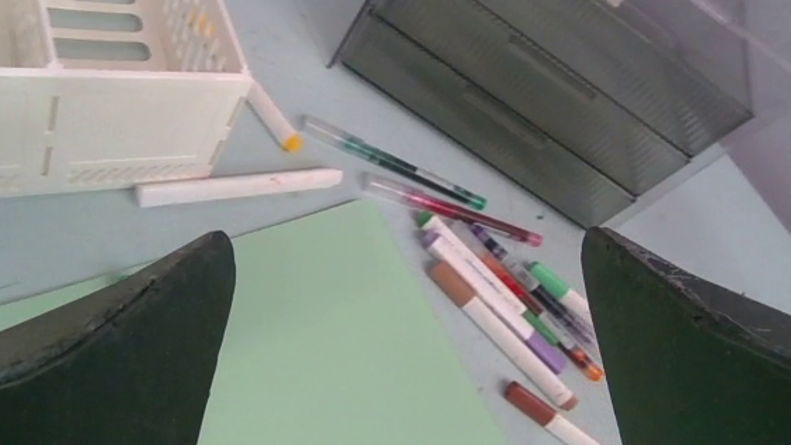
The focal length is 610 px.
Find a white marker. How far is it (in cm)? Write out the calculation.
Pixel: (451, 283)
Edges: (434, 265), (571, 408)
Size in the image = sqrt((571 - 434)^2 + (408 - 265)^2) = 198 px
Actual size: about 12.2 cm
Distance from the camera = focal length * actual size / size in the image = 610 * 12.2 / 198 = 37.6 cm
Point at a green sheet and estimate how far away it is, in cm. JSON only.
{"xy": [348, 417], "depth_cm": 30.6}
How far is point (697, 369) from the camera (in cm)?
8.9
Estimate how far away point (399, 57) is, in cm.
43.0
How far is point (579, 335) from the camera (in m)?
0.42
